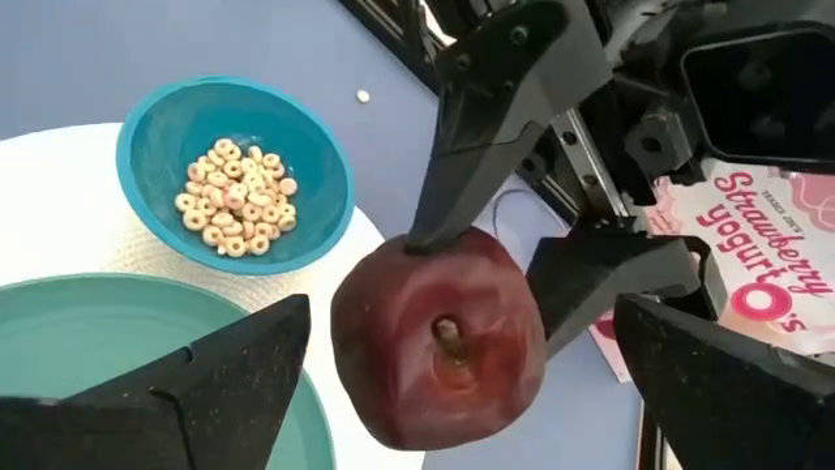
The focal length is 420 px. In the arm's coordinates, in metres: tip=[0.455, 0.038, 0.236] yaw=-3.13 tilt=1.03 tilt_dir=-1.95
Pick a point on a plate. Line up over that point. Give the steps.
Plate: pixel (91, 325)
Going straight down, the gripper lands at: (459, 308)
Offset right in the picture ~ -0.101 m
Offset up in the picture ~ 0.041 m (measured parallel to the ground, though from here the point appears below the landing spot)
Picture right, in the arm's axes = (cos(yaw), sin(yaw)) = (cos(-3.13), sin(-3.13)) = (-1.000, -0.012)
Picture up, in the arm's axes = (-sin(yaw), cos(yaw)) = (0.012, -1.000)
Move = offset right * picture right + offset up * picture up = -0.101 * (-1.000, -0.012) + 0.041 * (0.012, -1.000) = (0.101, -0.040) m
New position = tip + move = (0.455, 0.038) + (0.101, -0.040) = (0.556, -0.002) m
Length of the move = sqrt(0.101**2 + (-0.040)**2) = 0.109 m
Lined up before moving (within 0.02 m)? 0.109 >= 0.02, so no
